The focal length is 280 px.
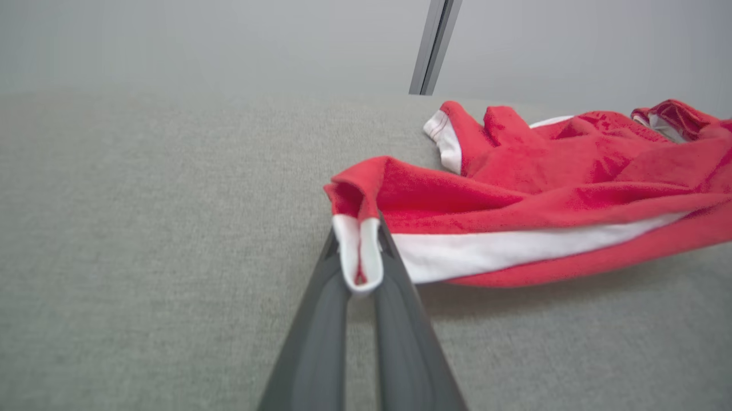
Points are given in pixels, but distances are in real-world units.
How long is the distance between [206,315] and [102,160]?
159mm

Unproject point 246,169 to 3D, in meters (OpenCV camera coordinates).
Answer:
(-0.086, -0.022, 0.203)

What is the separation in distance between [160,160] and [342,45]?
48.6 centimetres

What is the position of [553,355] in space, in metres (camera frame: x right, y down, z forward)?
(0.095, 0.079, 0.137)

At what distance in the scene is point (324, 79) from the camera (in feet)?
2.040

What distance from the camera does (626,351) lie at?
0.142 metres

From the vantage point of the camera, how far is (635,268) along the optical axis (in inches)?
7.08

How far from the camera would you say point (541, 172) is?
177 millimetres

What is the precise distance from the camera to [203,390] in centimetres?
11.0

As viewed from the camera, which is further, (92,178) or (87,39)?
(87,39)

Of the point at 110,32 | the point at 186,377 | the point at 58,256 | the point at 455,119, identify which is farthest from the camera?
the point at 110,32

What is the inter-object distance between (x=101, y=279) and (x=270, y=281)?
0.273ft

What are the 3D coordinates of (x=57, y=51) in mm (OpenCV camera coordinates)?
(-608, -294, 513)

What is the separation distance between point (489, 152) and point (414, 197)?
8.4 cm

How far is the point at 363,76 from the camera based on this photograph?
628mm

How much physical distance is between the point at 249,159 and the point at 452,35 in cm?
57.1

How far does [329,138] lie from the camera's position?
246 millimetres

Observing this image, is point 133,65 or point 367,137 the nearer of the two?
point 367,137

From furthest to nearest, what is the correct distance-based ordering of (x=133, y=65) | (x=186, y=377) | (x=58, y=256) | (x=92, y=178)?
(x=133, y=65) → (x=92, y=178) → (x=58, y=256) → (x=186, y=377)

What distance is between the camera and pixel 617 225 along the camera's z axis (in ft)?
0.468

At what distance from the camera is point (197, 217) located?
6.61 inches

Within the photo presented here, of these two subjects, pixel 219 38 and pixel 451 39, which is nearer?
pixel 219 38

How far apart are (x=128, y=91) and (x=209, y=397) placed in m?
0.321
